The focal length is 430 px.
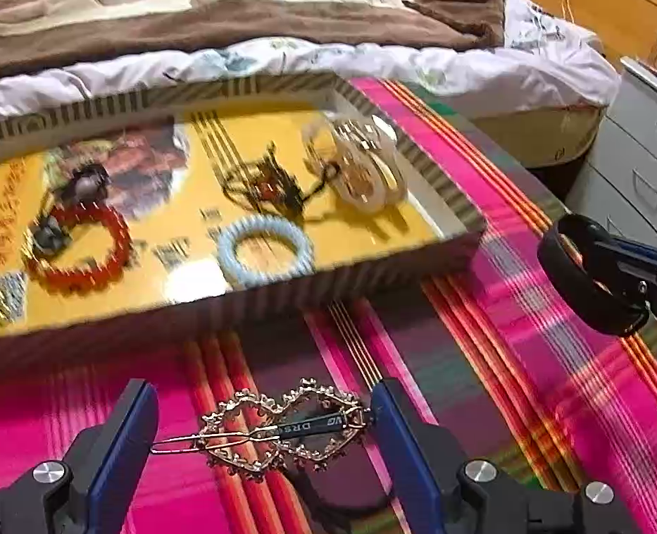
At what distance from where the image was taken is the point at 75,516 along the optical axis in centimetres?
6.1

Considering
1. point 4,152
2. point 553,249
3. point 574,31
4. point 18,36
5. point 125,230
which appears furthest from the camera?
point 574,31

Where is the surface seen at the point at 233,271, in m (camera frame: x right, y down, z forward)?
(-0.051, 0.003, 0.230)

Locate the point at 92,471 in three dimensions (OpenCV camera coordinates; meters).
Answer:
(-0.046, 0.041, 0.070)

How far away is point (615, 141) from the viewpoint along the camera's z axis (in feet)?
2.914

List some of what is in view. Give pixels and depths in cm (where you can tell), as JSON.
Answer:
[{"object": "red bead bracelet", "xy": [117, 245]}, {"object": "light blue coil", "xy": [229, 259], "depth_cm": 23.4}, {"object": "black hair tie", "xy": [342, 514]}, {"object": "striped tray", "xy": [201, 323], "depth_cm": 20.0}, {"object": "gold double-heart hair clip", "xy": [314, 425], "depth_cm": 12.1}]

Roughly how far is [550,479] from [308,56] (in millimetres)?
644

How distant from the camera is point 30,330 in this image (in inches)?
6.07

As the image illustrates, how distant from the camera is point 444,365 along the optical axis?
0.729 feet

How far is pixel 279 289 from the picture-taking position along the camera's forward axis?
0.205 meters

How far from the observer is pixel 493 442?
0.194 m

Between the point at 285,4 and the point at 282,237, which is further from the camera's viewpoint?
the point at 285,4

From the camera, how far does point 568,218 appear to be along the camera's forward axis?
0.191 m

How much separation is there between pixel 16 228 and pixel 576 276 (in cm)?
32.2

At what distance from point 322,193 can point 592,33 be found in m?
1.342

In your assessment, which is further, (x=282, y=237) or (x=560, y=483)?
(x=282, y=237)

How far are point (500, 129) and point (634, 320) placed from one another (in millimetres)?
809

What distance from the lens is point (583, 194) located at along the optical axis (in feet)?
3.333
